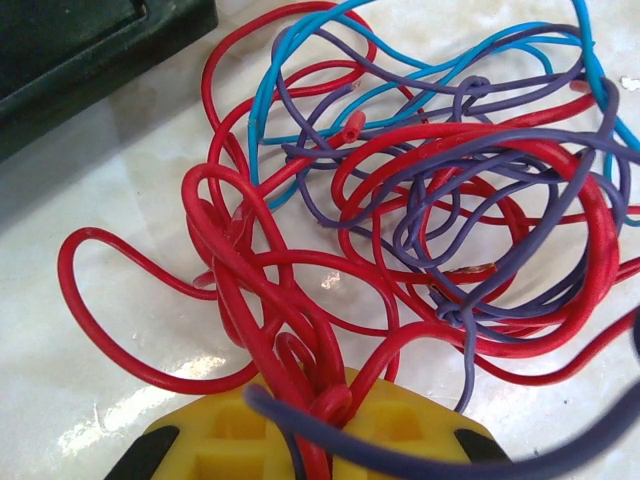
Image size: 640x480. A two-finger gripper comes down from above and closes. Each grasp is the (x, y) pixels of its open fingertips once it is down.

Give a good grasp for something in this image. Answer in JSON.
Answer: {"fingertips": [[45, 376], [301, 374]]}

